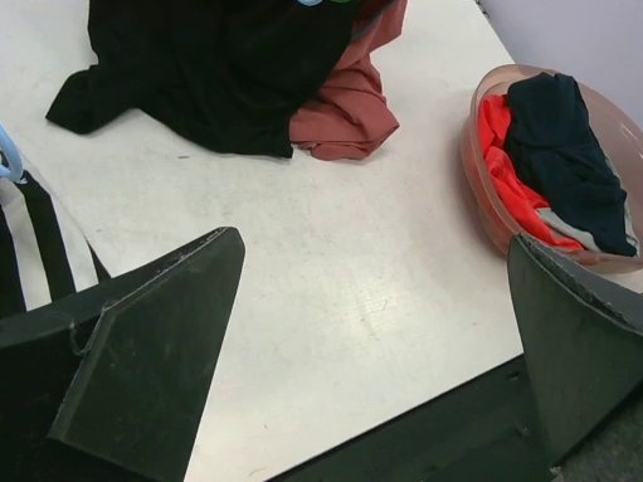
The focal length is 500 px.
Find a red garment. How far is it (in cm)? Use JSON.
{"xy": [520, 199], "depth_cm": 63.4}
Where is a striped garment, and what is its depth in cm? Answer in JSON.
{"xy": [44, 261], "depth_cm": 43.5}
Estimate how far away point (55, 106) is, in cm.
51.3
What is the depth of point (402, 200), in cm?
68.3
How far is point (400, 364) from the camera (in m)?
0.554
